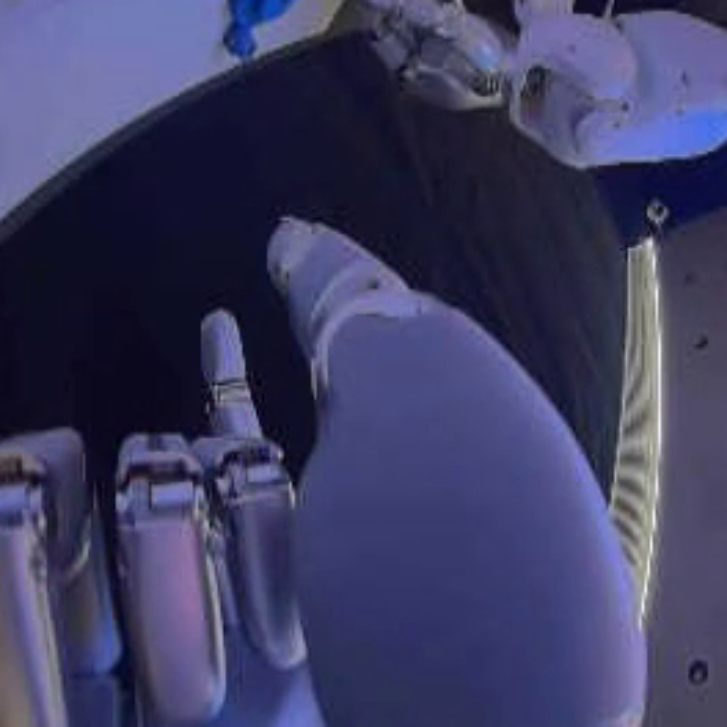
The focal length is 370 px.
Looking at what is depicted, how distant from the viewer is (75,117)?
0.16m

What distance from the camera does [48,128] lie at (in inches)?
5.66

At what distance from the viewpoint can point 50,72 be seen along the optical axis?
120mm

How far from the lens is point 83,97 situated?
15.4cm

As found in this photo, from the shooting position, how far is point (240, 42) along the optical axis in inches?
8.99

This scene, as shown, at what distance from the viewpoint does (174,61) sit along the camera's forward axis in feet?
0.67

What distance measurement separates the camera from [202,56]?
0.733ft
